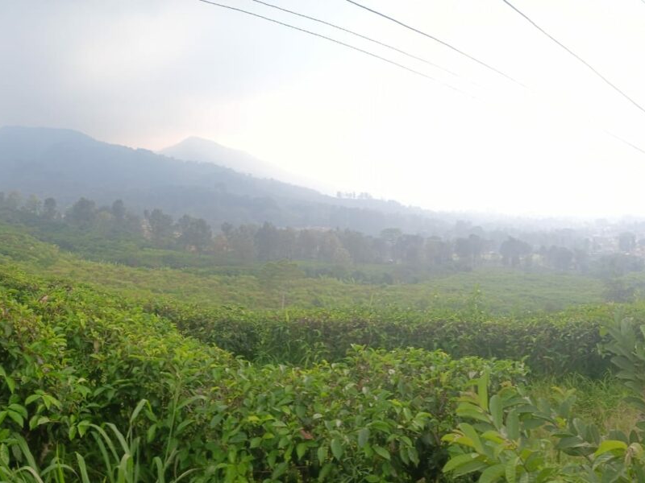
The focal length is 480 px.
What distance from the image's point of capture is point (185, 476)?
2.03 m

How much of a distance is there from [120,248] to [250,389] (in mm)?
40776

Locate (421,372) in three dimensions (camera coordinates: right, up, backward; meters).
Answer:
(0.58, -0.77, -2.82)

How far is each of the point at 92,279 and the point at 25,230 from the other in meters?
27.6

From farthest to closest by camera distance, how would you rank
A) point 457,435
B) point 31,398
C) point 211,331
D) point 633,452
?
point 211,331
point 31,398
point 457,435
point 633,452

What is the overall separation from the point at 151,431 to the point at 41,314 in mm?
1520

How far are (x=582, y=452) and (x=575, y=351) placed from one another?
5.25 meters

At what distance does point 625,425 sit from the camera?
4083mm

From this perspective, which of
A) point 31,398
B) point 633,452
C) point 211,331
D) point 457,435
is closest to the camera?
point 633,452

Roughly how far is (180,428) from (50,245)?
3145cm

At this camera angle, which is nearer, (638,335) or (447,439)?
(447,439)

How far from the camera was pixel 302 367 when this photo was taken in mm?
5073

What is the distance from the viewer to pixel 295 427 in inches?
79.4

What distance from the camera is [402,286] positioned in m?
28.0

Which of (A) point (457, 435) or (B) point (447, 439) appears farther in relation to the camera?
(A) point (457, 435)

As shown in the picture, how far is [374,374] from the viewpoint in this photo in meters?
2.74

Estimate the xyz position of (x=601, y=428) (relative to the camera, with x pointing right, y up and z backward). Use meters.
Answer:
(2.35, -1.58, -4.03)

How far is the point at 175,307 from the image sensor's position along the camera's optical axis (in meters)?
6.25

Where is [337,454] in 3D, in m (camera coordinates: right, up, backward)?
(0.06, -0.83, -1.85)

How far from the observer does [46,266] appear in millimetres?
20842

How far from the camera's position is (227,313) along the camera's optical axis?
624 centimetres

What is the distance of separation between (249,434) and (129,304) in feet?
13.5

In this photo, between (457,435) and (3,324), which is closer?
(457,435)
